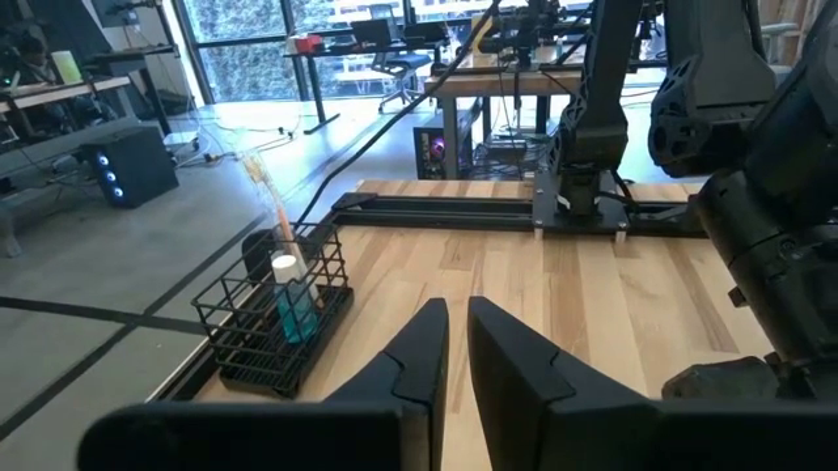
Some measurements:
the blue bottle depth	39.3 cm.
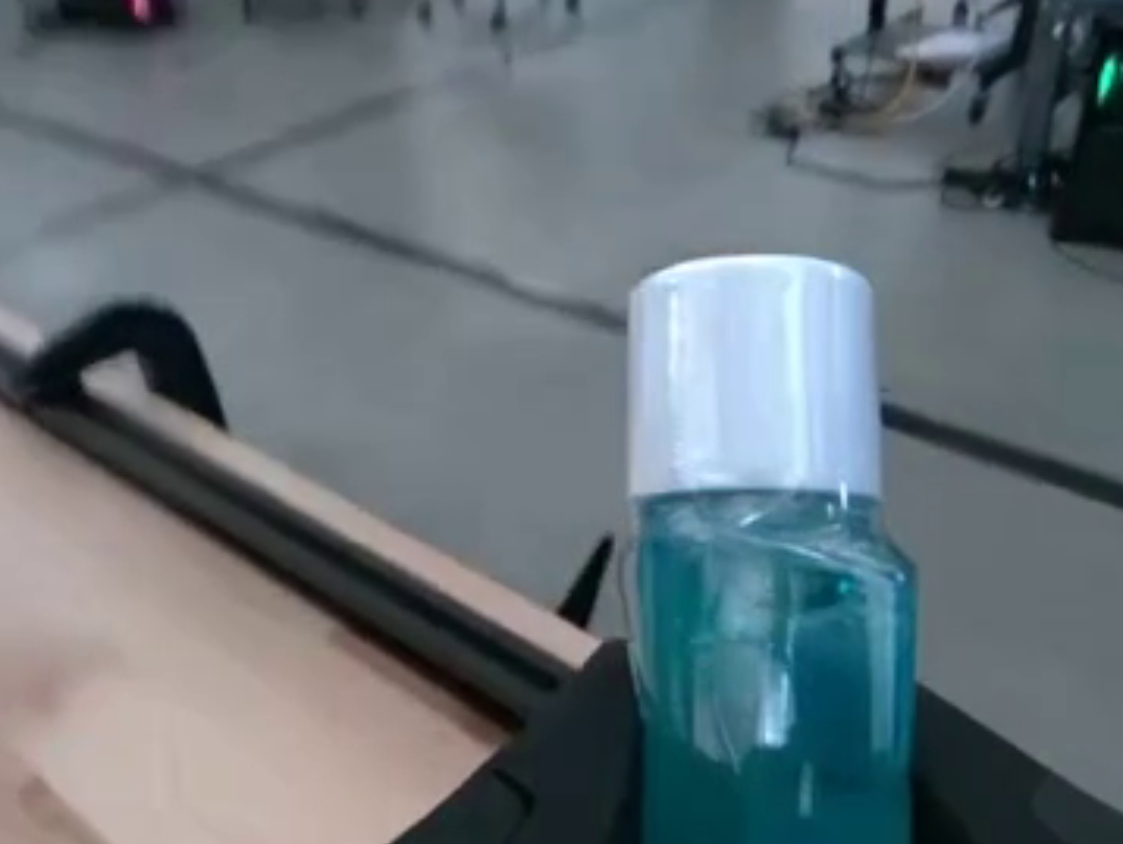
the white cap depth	9.8 cm.
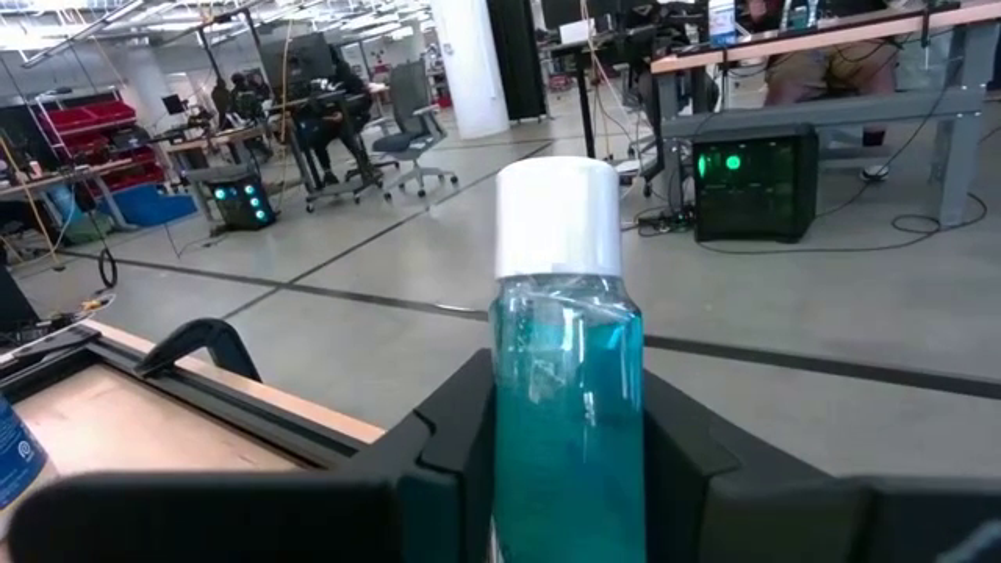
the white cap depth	9.7 cm.
